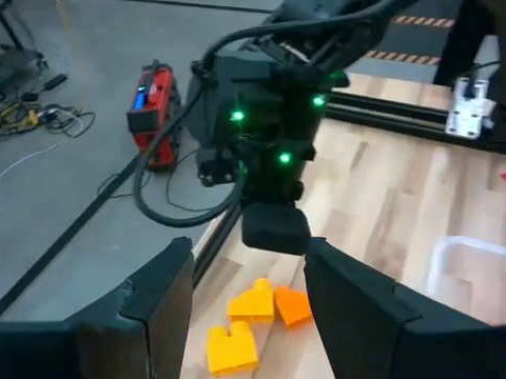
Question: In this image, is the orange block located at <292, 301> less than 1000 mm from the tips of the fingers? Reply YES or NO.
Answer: YES

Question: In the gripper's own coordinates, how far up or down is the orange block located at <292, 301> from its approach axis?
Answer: down by 249 mm

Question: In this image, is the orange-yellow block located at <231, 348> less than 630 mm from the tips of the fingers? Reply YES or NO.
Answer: YES

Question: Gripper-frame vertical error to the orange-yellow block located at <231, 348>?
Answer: down by 290 mm

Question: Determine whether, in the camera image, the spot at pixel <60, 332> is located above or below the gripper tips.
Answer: below

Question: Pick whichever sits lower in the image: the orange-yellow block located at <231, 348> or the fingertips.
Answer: the orange-yellow block located at <231, 348>

